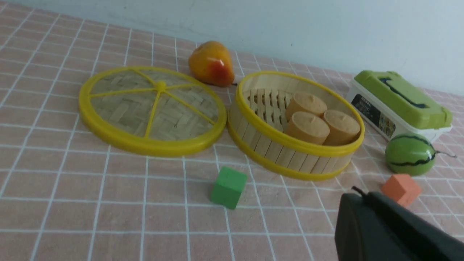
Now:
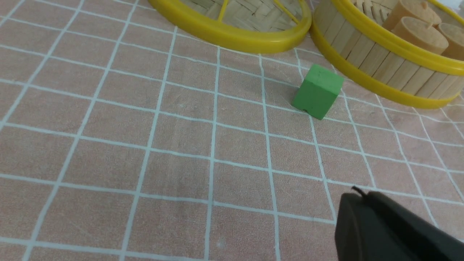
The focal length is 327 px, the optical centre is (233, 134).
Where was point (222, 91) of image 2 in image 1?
[149, 200]
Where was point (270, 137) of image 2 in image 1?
[190, 235]
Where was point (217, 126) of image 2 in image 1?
[145, 234]
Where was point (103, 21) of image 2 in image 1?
[46, 153]
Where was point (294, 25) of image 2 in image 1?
[210, 126]
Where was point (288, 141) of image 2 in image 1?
[205, 236]
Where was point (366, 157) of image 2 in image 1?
[270, 237]
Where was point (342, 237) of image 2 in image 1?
on the gripper
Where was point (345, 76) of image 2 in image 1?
[255, 163]
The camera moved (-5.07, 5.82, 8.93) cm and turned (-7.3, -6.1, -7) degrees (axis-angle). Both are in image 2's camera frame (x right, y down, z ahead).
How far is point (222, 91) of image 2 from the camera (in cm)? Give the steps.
Same point in image 1: (149, 200)
Lens distortion: small
Without the rotation = (149, 200) rotated by (7.3, 6.1, 7) degrees = (182, 148)
Parallax in y = 148 − 91 = 57 px
Pixels from centre = 148 − 134 = 14 px
Depth = (focal length × move down − pixels from centre × move ahead) ÷ parallax = (327 × 5.82 − 14 × 8.93) ÷ 57 = (1903.14 − 125.02) ÷ 57 = 1778.12 ÷ 57 = 31.2 cm
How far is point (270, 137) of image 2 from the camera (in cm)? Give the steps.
Same point in image 1: (190, 235)
Lens distortion: small
Without the rotation = (190, 235) rotated by (7.3, 6.1, 7) degrees = (217, 187)
Parallax in x = 217 − 270 = -53 px
Pixels from centre = 217 − 233 = -16 px
Depth = (focal length × move right − pixels from centre × move ahead) ÷ parallax = (327 × (-5.07) − (-16) × 8.93) ÷ (-53) = (-1657.89 − (-142.88)) ÷ (-53) = -1515.01 ÷ (-53) = 28.6 cm
